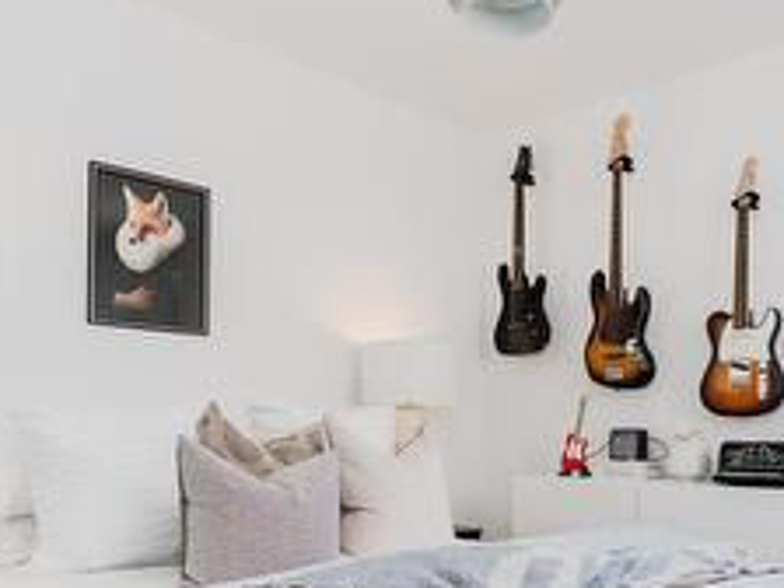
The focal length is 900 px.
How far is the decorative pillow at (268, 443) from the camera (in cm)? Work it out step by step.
Edge pixels: (192, 428), (327, 452)
Actual size ≈ 36.2 cm
Apparent size = √((327 - 192)² + (452 - 428)²) = 137 px
Distance = focal length × actual size / apparent size = 900 × 36.2 / 137 = 237.8 cm
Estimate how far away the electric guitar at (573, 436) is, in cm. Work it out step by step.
Edge pixels: (583, 394), (583, 477)
Actual size ≈ 36.6 cm
Apparent size = 477 - 394 = 83 px
Distance = focal length × actual size / apparent size = 900 × 36.6 / 83 = 396.9 cm
